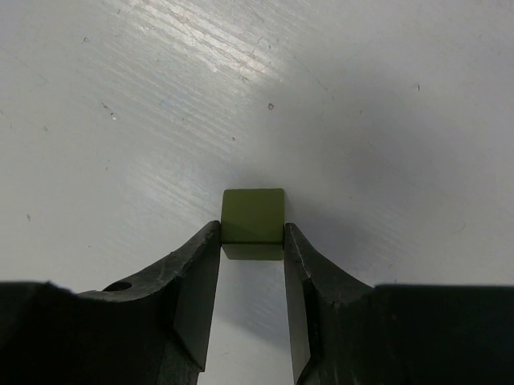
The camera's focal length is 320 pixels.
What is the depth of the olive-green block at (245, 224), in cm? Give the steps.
Actual size ≈ 2.8 cm
Edges: (222, 224), (283, 224)
Apparent size = 283 − 222 = 61 px
Distance = focal length × actual size ÷ apparent size = 320 × 2.8 ÷ 61 = 14.7 cm
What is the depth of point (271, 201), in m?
0.148
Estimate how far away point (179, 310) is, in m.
0.076
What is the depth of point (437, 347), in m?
0.030
